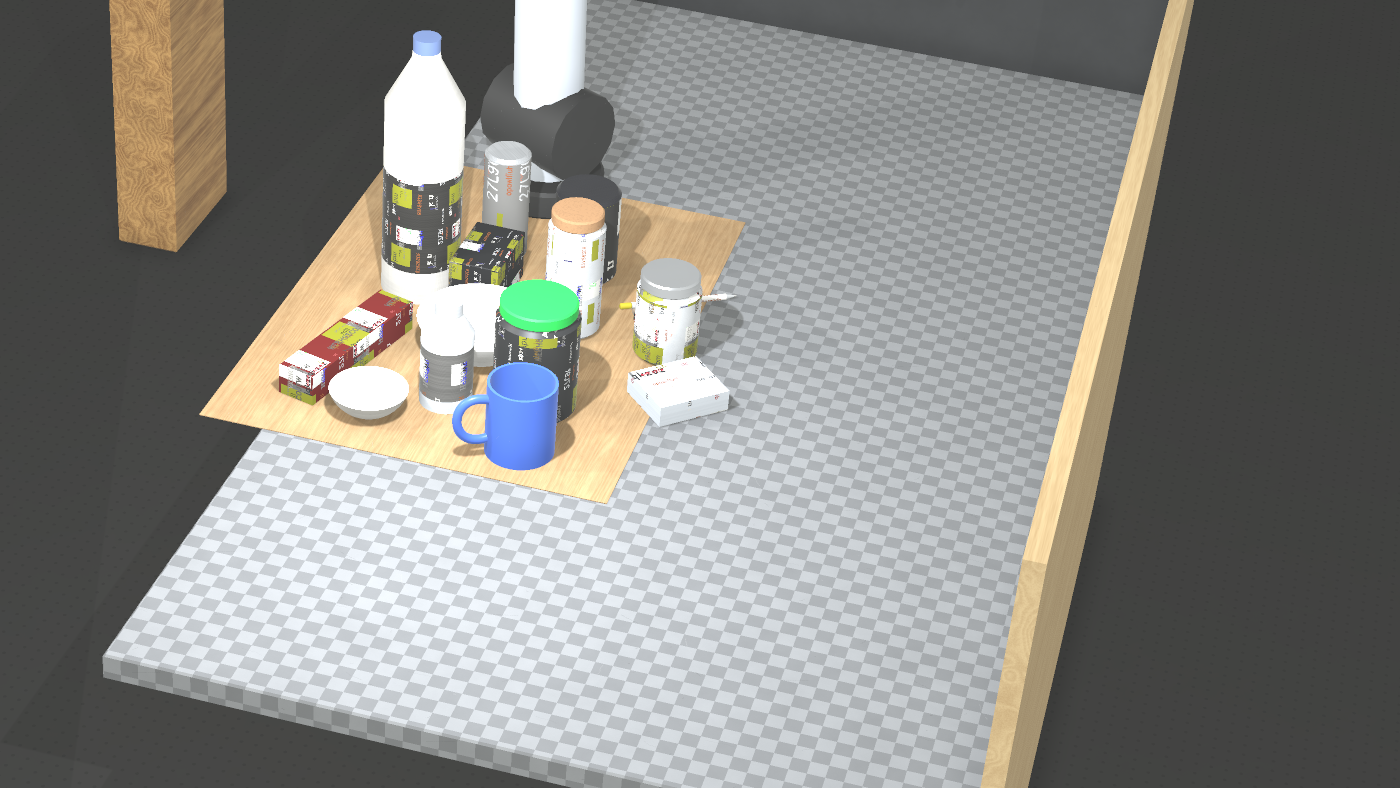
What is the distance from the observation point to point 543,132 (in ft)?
10.510

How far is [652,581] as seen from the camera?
2.706m

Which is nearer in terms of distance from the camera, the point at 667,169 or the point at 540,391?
the point at 540,391

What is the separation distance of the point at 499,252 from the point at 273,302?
1.296 metres

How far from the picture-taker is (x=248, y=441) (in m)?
3.987

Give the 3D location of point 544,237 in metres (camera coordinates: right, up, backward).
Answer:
(-0.182, 0.183, -3.230)

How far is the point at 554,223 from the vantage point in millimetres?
2981

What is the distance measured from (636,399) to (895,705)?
53.6cm

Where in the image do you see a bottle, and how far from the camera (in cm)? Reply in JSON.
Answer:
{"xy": [422, 174], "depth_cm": 299.4}

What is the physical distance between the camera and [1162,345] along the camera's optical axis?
4407mm

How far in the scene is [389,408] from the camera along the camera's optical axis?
113.00 inches

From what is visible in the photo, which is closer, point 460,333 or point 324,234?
point 460,333

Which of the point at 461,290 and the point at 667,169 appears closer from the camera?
the point at 461,290

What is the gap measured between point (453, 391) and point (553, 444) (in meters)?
0.128

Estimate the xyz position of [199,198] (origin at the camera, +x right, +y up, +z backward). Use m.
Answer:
(-0.805, 0.315, -4.442)

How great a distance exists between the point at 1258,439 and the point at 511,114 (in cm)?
150.2

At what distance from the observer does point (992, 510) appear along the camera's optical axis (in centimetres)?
285.1

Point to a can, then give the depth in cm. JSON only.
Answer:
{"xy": [507, 186], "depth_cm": 311.7}

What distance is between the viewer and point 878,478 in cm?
288.2
